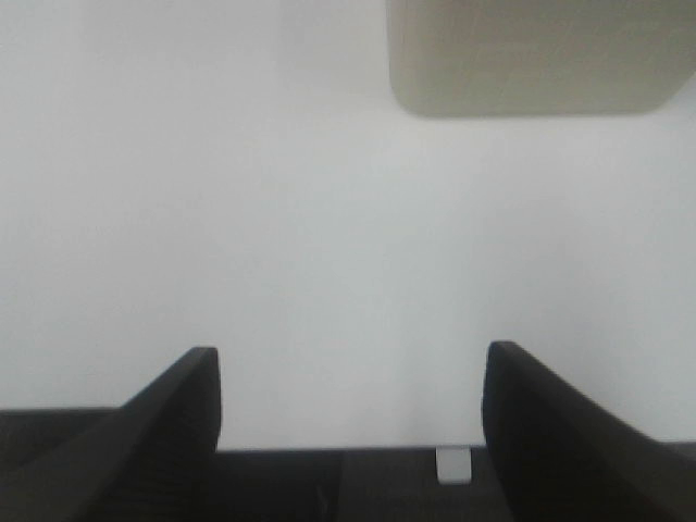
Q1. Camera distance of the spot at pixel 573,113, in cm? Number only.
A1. 40.1

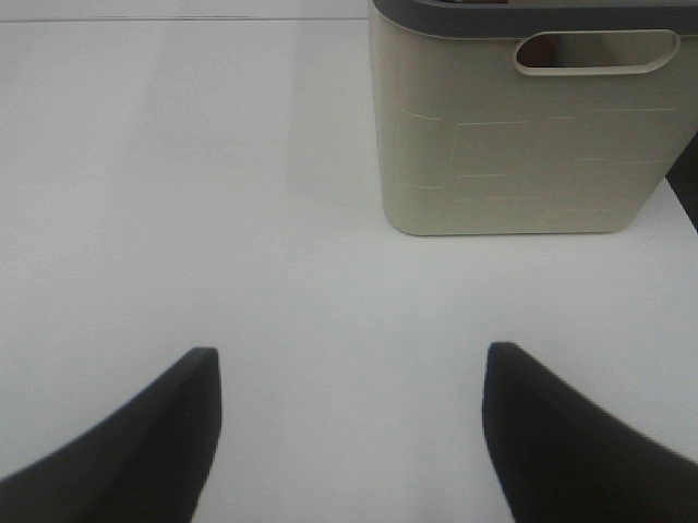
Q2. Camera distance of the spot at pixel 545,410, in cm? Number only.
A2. 9.0

